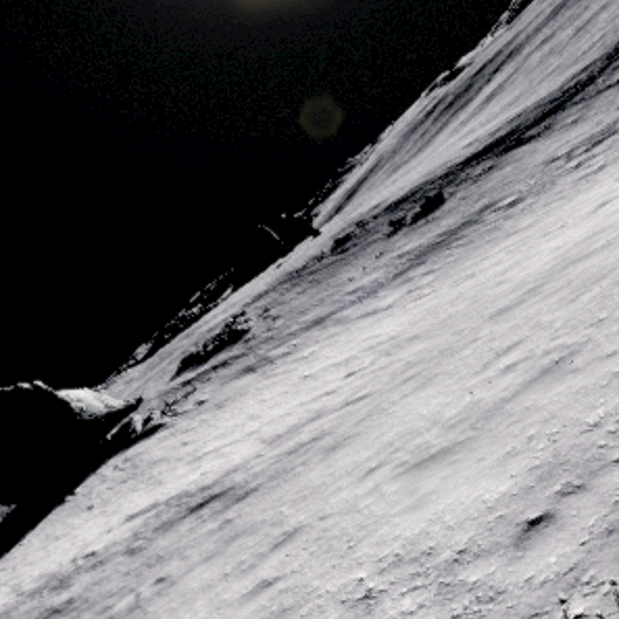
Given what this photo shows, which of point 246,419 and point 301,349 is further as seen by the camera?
point 301,349

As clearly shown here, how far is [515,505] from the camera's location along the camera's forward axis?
5845mm

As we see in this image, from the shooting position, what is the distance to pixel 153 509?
18.0m

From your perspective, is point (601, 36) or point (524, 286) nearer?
point (524, 286)

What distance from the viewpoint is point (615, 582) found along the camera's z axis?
4234 mm

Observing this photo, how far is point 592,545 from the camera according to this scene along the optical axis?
481 centimetres

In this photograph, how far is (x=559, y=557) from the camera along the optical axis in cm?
493

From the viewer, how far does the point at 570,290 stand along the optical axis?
11.2 metres

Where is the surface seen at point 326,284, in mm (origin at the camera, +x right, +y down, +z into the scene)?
(1071, -1755, 40373)

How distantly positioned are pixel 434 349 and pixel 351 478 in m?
5.41

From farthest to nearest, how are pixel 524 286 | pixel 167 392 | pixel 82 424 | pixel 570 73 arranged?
pixel 570 73, pixel 167 392, pixel 82 424, pixel 524 286

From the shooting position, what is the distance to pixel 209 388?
1265 inches

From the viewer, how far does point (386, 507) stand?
7.83m

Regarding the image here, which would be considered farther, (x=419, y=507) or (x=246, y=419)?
(x=246, y=419)

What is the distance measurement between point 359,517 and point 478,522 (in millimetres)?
2328

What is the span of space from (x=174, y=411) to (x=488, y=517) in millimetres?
27039

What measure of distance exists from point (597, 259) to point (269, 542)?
24.2ft

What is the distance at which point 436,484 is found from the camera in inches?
292

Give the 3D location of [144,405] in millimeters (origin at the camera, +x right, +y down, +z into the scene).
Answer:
(-8693, 4755, 37508)

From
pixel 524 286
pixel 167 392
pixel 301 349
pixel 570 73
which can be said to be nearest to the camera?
pixel 524 286

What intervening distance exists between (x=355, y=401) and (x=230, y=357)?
22.3 metres

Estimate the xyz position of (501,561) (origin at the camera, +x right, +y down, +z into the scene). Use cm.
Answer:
(145, 183, 533)

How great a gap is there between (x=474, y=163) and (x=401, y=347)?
3160 centimetres
